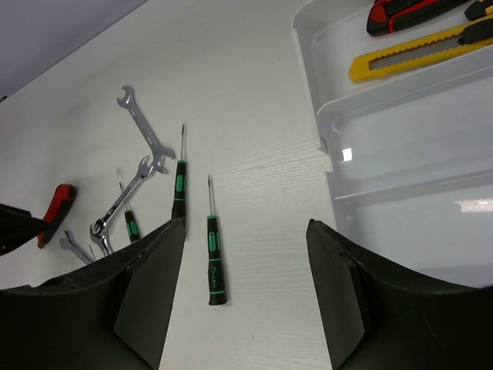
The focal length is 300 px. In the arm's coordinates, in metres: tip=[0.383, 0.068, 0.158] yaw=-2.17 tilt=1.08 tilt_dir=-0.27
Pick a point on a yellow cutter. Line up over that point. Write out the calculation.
Yellow cutter: pixel (417, 51)
Spot straight below the gripper: (334, 225)
Gap right in the picture ≈ 0.078 m
Gap up in the picture ≈ 0.145 m
Picture right, in the arm's axes = (cos(yaw), sin(yaw)) = (cos(-2.17), sin(-2.17)) = (-0.564, -0.826)
Picture up, in the arm's axes = (-sin(yaw), cos(yaw)) = (0.826, -0.564)
Move = gap right × picture right + gap up × picture up = 0.078 × (-0.564, -0.826) + 0.145 × (0.826, -0.564) = (0.076, -0.146) m
Goal = tip + move = (0.383, 0.068) + (0.076, -0.146) = (0.459, -0.078) m
Distance to move = √(0.076² + (-0.146)²) = 0.165 m
Lined up before the move (within 0.02 m)? 0.165 ≥ 0.02, so no
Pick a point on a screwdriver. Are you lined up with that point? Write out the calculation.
Screwdriver: pixel (215, 257)
Spot straight below the gripper: (334, 225)
Gap right in the picture ≈ -0.131 m
Gap up in the picture ≈ -0.035 m
Picture right, in the arm's axes = (cos(yaw), sin(yaw)) = (cos(-2.17), sin(-2.17)) = (-0.564, -0.826)
Picture up, in the arm's axes = (-sin(yaw), cos(yaw)) = (0.826, -0.564)
Move = gap right × picture right + gap up × picture up = -0.131 × (-0.564, -0.826) + (-0.035) × (0.826, -0.564) = (0.045, 0.128) m
Goal = tip + move = (0.383, 0.068) + (0.045, 0.128) = (0.428, 0.196) m
Distance to move = √(0.045² + 0.128²) = 0.136 m
Lined up (within 0.02 m)? 0.136 ≥ 0.02, so no
